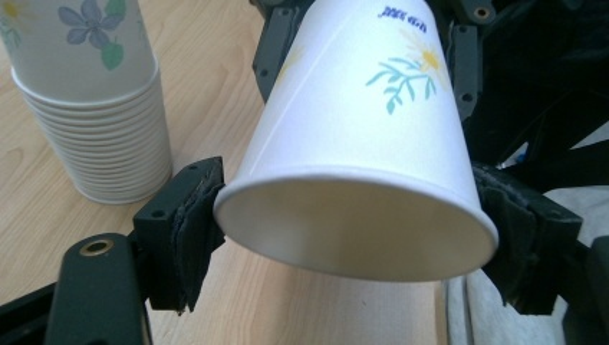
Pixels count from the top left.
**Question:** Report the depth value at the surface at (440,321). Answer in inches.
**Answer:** Maybe 9.1 in.

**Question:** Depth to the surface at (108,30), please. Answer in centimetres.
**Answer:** Around 14.7 cm.

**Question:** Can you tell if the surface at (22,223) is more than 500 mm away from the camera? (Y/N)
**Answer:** N

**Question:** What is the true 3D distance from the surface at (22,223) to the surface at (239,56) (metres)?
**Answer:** Just about 0.270 m.

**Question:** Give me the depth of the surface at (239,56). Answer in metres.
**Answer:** That's 0.381 m.

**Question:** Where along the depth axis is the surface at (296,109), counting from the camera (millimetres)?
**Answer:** The depth is 64 mm.

